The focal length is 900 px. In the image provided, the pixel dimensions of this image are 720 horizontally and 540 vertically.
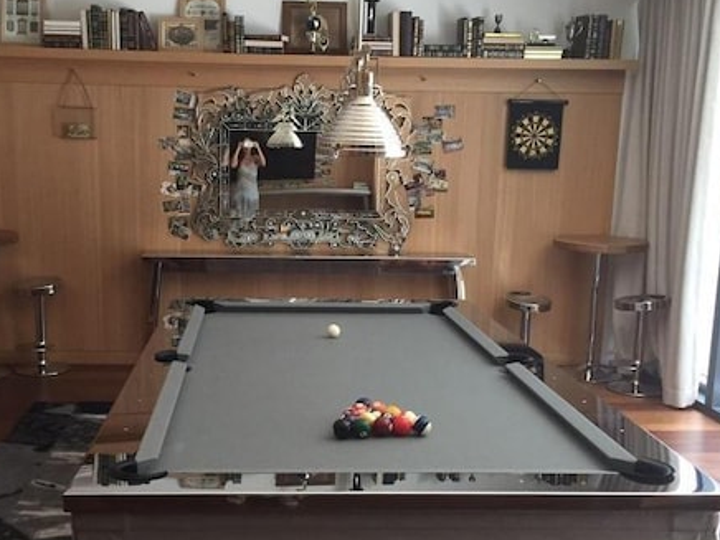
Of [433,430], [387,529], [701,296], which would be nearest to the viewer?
[387,529]

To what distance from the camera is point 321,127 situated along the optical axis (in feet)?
19.5

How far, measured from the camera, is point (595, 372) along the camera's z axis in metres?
6.09

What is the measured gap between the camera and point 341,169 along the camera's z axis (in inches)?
238

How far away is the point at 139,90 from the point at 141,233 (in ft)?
3.07

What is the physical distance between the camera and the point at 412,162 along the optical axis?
6.14 meters

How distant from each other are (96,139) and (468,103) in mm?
2467

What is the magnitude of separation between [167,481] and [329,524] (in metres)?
0.37

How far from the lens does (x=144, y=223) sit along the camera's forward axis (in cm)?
598

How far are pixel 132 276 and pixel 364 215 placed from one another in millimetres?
1607

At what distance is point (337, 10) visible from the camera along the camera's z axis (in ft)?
19.5

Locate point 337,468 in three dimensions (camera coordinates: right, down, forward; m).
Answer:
(-0.05, 0.45, 2.03)

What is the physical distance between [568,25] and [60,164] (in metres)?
3.48

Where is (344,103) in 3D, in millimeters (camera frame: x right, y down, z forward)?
(-55, -564, 3101)

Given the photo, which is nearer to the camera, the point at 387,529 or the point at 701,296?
the point at 387,529

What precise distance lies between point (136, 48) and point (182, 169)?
0.81 meters

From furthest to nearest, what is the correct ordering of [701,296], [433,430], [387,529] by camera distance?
[701,296], [433,430], [387,529]

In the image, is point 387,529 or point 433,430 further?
point 433,430

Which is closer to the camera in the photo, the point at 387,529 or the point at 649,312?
the point at 387,529

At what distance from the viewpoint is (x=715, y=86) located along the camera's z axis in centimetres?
524

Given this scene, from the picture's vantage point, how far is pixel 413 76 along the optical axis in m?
6.03

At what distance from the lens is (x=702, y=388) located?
5.60 m

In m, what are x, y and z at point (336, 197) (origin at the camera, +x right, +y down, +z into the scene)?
(-0.16, -0.48, 6.04)
